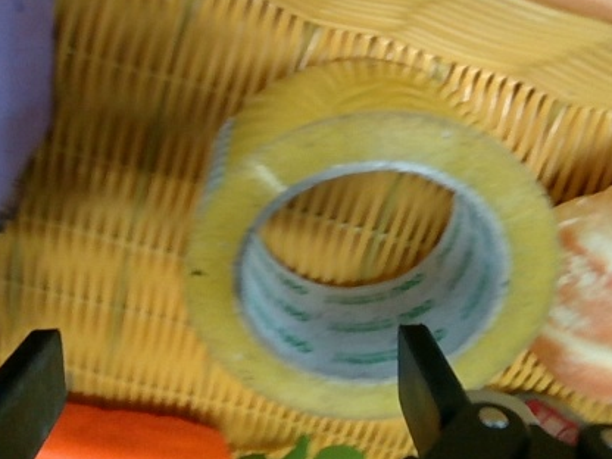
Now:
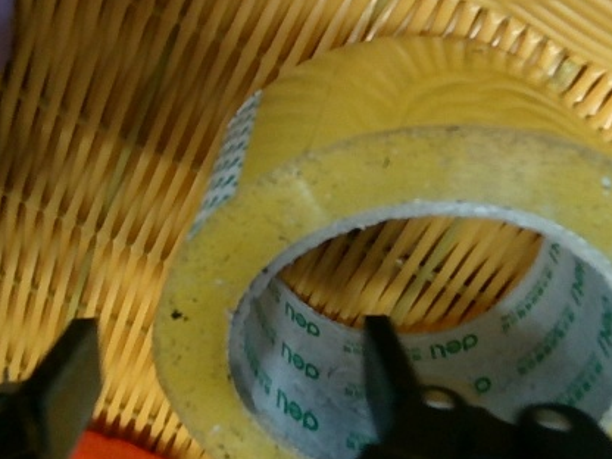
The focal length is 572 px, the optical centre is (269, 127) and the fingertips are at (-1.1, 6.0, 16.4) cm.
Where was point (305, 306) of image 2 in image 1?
[293, 275]
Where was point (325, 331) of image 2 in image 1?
[311, 291]
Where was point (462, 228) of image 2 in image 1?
[396, 196]
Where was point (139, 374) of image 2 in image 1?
[175, 360]
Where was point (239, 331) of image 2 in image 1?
[239, 277]
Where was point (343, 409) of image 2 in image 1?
[329, 339]
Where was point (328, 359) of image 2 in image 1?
[316, 309]
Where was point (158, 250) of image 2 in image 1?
[176, 250]
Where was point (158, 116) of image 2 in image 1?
[162, 149]
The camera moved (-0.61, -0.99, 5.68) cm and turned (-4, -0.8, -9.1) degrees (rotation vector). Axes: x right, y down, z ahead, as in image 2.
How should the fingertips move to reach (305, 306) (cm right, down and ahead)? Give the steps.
Same point in image 1: (293, 275)
Lens distortion: small
With the camera's turn undone = (293, 275) rotated by (4, 0.8, 9.1) degrees = (280, 236)
Parallax in y = 236 - 306 = -70 px
Pixels from centre = 236 - 127 = 109 px
Depth = (focal length · move down - pixels from centre · move ahead) / parallax = (572 · (-0.99) - 109 · 5.68) / (-70) = (-566.28 - 619.12) / (-70) = -1185.4 / (-70) = 16.9 cm
Right of the camera = (x - centre x) · depth / focal length = (305 - 269) · 16.9 / 572 = 1.1 cm
Down from the camera = (y - centre y) · depth / focal length = (306 - 127) · 16.9 / 572 = 5.3 cm
From the fingertips = (right, down, depth) - fingertips = (1.1, 5.3, 16.9) - (-1.1, 6.0, 16.4) = (2.2, -0.7, 0.5) cm
Between the fingers? maybe
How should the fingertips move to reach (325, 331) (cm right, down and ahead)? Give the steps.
Same point in image 1: (311, 291)
Lens distortion: small
With the camera's turn undone = (311, 291) rotated by (4, 0.8, 9.1) degrees = (295, 254)
Parallax in y = 254 - 331 = -77 px
Pixels from centre = 254 - 127 = 127 px
Depth = (focal length · move down - pixels from centre · move ahead) / parallax = (572 · (-0.99) - 127 · 5.68) / (-77) = (-566.28 - 721.36) / (-77) = -1287.64 / (-77) = 16.7 cm
Right of the camera = (x - centre x) · depth / focal length = (325 - 269) · 16.7 / 572 = 1.6 cm
Down from the camera = (y - centre y) · depth / focal length = (331 - 127) · 16.7 / 572 = 6.0 cm
From the fingertips = (right, down, depth) - fingertips = (1.6, 6.0, 16.7) - (-1.1, 6.0, 16.4) = (2.7, 0.0, 0.3) cm
Between the fingers? maybe
